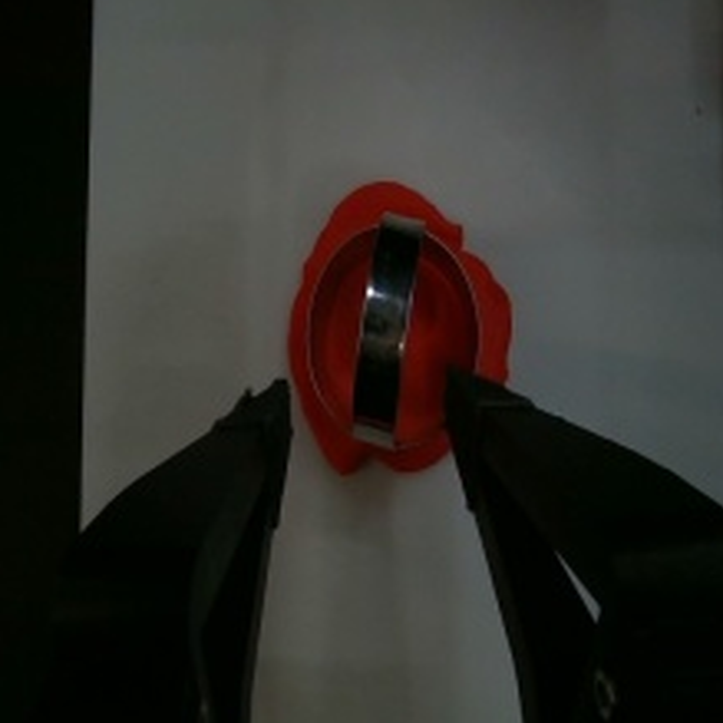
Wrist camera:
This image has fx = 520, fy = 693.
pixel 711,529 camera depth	7.5 centimetres
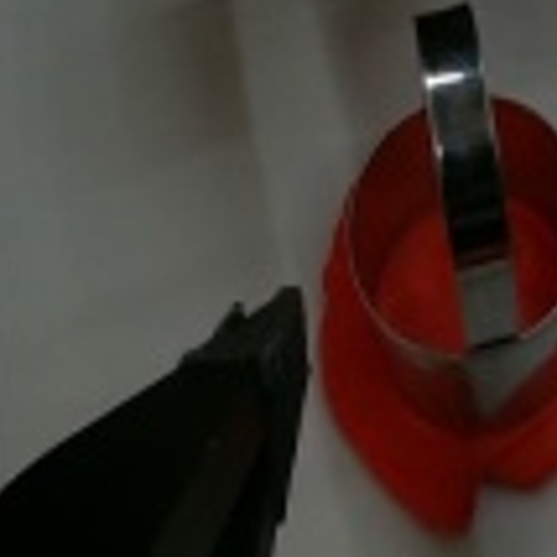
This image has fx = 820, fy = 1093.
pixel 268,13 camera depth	27.5 centimetres
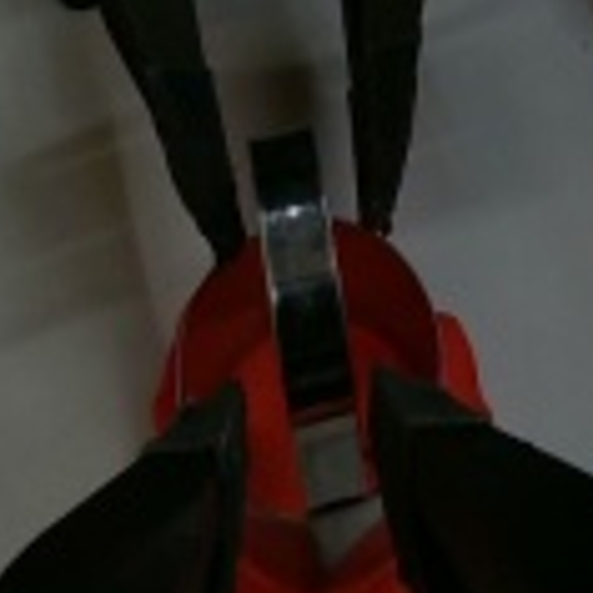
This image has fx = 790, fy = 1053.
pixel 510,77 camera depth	25.2 centimetres
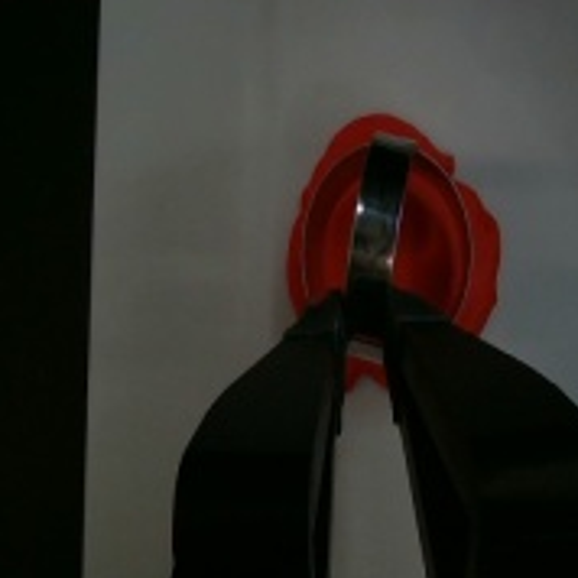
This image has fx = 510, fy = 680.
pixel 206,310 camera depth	21.9 centimetres
